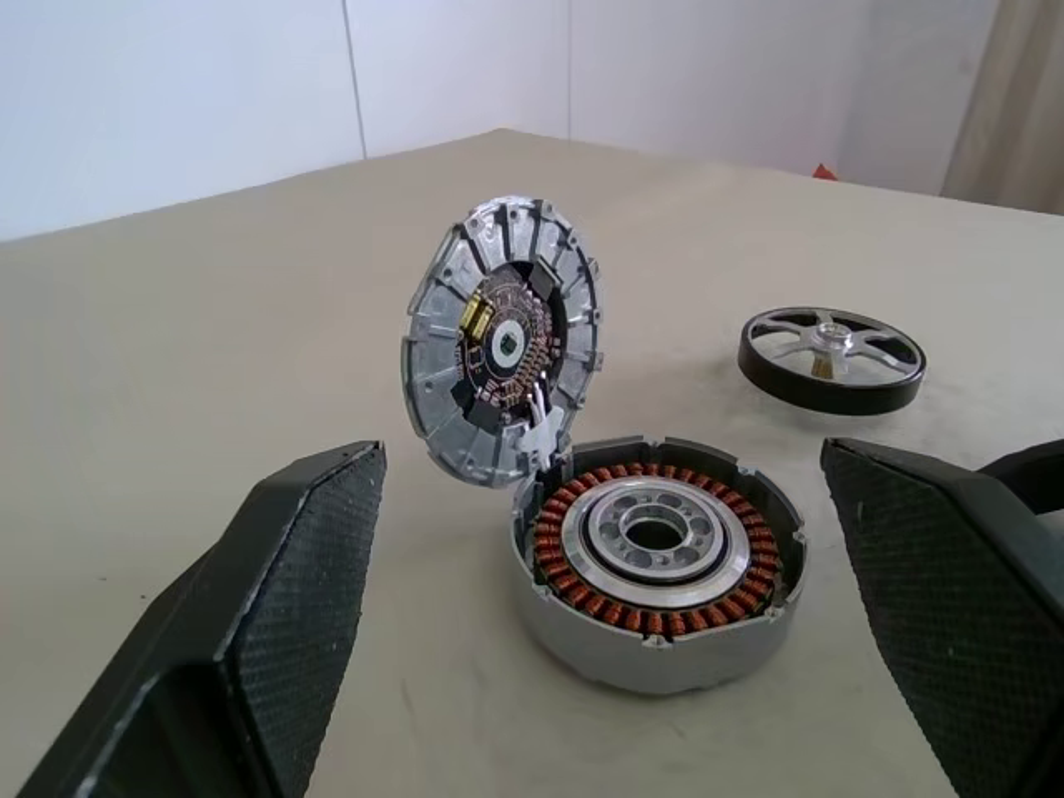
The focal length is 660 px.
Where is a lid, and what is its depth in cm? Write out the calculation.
Pixel: (501, 348)
Opposite edges: (502, 198), (502, 484)
Apparent span = 484 − 198 = 286 px
Real span ≈ 8.7 cm
Depth = focal length × real span / apparent span = 660 × 8.7 / 286 = 20.1 cm
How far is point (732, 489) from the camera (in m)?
0.23
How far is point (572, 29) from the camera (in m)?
0.86
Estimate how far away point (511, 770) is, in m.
0.17
